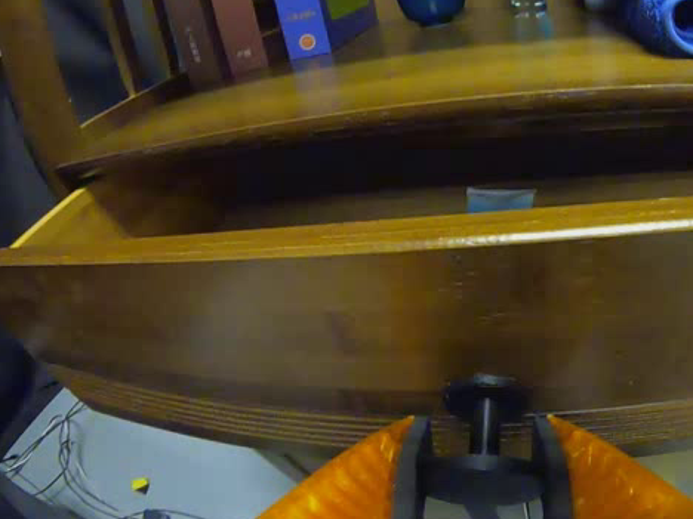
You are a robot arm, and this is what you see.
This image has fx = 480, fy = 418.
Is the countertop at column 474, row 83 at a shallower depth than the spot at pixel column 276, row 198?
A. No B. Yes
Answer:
B
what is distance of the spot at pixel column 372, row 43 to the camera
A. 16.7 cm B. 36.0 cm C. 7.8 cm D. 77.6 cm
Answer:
B
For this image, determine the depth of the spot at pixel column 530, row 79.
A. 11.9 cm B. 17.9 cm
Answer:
B
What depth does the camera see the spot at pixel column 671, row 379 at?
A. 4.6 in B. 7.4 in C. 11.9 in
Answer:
A
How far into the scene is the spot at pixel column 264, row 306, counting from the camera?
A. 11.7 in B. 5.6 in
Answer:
B
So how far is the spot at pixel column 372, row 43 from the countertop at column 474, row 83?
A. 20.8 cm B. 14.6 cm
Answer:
A
